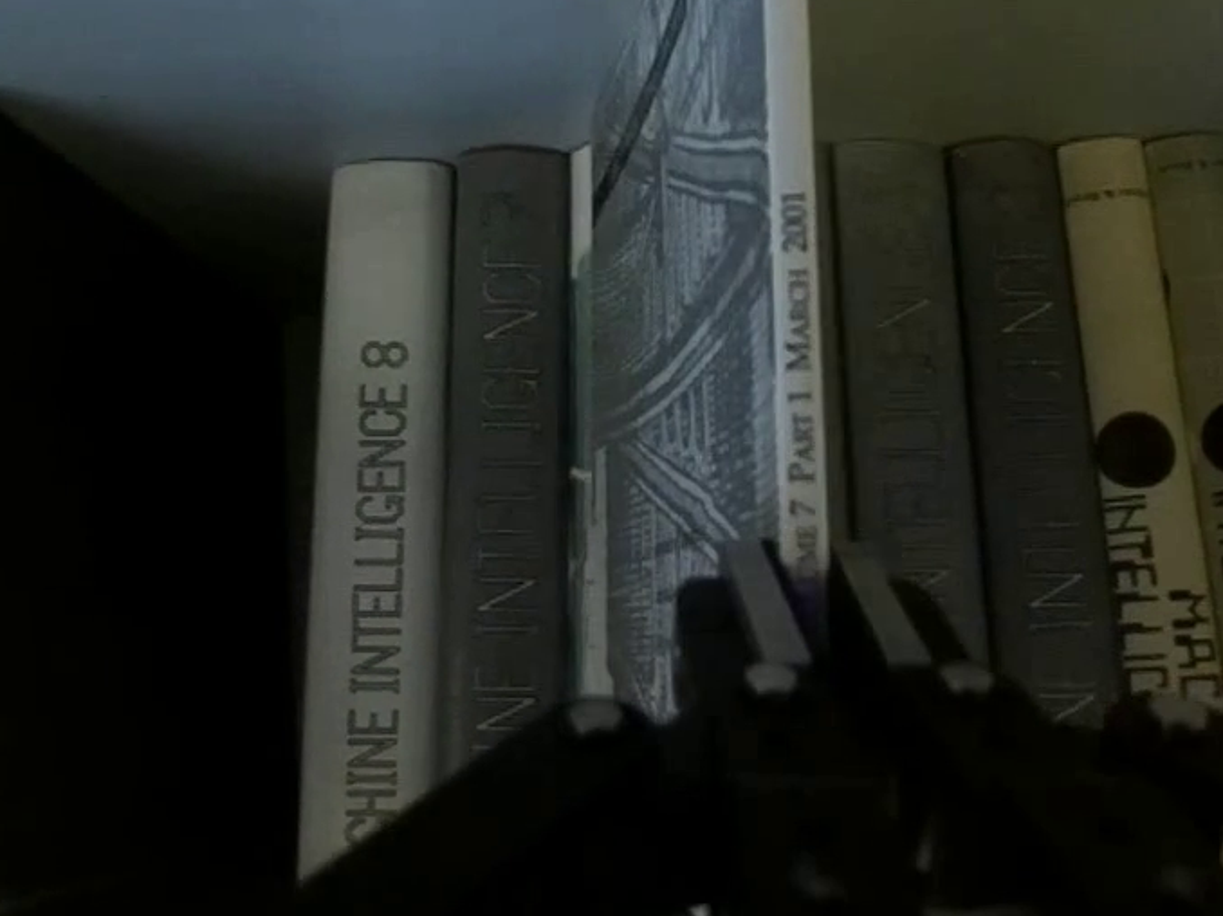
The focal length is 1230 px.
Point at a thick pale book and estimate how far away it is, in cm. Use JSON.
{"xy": [372, 608], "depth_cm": 38.6}
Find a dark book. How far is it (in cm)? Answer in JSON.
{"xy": [1045, 577], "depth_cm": 37.3}
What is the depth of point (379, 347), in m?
0.399
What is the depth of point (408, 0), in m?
0.317
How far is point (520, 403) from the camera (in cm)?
38.5
